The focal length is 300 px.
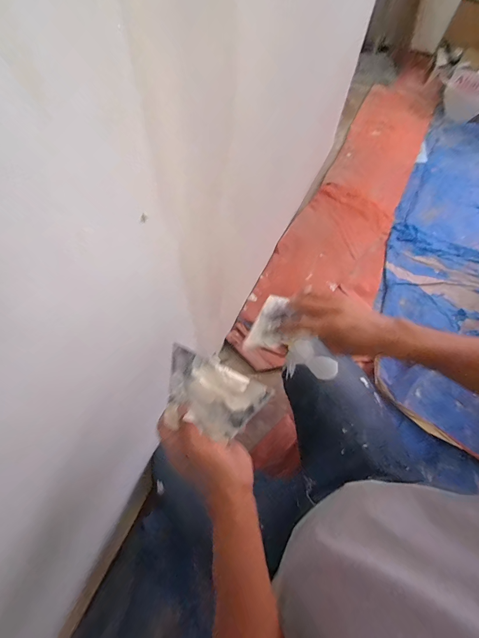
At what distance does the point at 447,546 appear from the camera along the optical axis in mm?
289

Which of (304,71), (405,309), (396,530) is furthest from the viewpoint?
(304,71)

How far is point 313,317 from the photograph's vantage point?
0.409 m

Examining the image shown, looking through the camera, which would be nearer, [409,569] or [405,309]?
[409,569]

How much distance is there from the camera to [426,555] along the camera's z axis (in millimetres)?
289

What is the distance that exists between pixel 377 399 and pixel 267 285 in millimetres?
564

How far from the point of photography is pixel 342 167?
1.360m

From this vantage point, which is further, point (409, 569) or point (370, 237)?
point (370, 237)

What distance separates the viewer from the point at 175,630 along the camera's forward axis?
1.386ft

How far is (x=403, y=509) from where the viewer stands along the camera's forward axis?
369 mm

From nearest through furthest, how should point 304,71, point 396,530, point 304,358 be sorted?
point 396,530
point 304,358
point 304,71

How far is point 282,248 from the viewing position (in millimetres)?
1147

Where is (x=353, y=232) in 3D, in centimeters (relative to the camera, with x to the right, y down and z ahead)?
(45.4, -34.5, 121.2)

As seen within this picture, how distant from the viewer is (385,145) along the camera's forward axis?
157.3cm

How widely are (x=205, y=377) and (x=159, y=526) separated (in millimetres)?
339

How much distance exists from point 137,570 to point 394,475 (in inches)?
17.12

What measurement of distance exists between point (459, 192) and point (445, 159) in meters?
0.239

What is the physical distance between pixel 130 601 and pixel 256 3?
1.774 metres

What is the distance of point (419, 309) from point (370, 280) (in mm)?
195

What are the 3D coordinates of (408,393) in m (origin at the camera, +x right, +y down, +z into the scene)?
(0.503, 0.222, 0.902)

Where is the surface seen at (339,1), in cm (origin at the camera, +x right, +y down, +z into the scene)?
(38.2, -121.2, 115.8)

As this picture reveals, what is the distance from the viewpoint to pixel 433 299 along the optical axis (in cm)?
109.8

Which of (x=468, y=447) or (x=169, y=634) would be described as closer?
(x=169, y=634)
